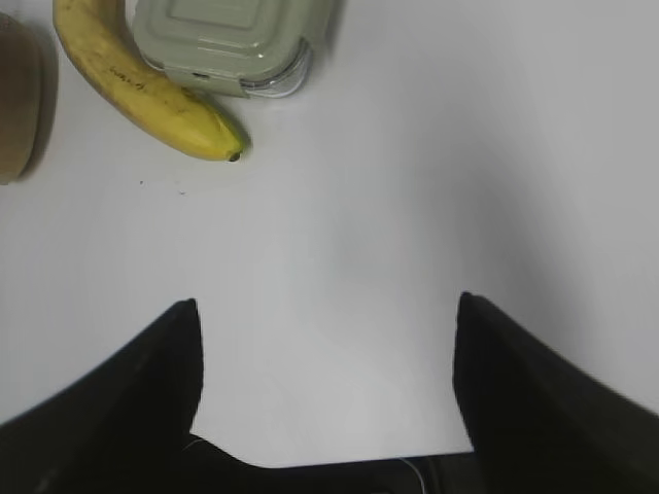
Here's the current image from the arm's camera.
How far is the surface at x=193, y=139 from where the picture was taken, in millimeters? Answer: 296 mm
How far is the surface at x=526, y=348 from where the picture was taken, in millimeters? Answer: 93 mm
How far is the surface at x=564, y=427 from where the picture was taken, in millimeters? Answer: 70 mm
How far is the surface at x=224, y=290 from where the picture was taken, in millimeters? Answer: 307 mm
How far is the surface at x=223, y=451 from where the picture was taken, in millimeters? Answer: 290 mm
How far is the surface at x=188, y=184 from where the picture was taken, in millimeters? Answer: 324 mm
